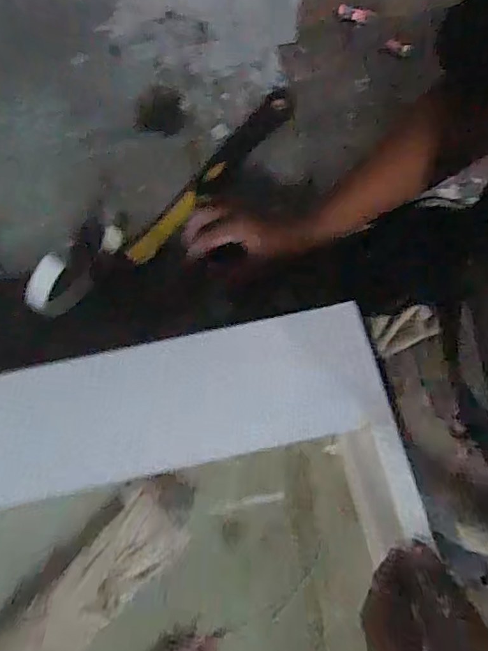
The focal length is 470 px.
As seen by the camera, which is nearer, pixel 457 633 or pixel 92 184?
pixel 457 633

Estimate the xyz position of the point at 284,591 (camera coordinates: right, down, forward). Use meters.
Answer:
(0.028, 0.212, 0.490)

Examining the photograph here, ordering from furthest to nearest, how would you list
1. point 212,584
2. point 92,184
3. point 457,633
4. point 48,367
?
1. point 92,184
2. point 212,584
3. point 48,367
4. point 457,633

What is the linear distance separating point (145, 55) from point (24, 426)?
47.7cm

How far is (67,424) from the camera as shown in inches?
14.85

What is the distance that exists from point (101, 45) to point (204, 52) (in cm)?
14.4

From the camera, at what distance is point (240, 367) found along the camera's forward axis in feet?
1.297

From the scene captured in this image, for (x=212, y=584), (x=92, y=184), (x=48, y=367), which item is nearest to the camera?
(x=48, y=367)

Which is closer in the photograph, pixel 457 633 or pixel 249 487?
pixel 457 633

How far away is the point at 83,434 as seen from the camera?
37.7 cm

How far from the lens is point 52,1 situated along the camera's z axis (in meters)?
0.588

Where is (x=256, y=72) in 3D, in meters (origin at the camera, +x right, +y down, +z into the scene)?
(0.015, -0.340, 0.573)

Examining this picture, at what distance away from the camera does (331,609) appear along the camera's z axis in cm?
48.4

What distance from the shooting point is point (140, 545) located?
449 mm

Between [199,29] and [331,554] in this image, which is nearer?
[331,554]

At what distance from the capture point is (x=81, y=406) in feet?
1.248

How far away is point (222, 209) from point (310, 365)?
0.603 feet

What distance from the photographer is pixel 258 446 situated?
1.267ft

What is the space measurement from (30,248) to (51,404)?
0.229 metres

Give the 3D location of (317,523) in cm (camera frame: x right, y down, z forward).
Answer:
(6.0, 16.2, 49.6)

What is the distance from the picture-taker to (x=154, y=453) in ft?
1.237

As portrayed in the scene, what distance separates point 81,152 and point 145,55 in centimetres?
16.6

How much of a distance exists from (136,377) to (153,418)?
3.2cm
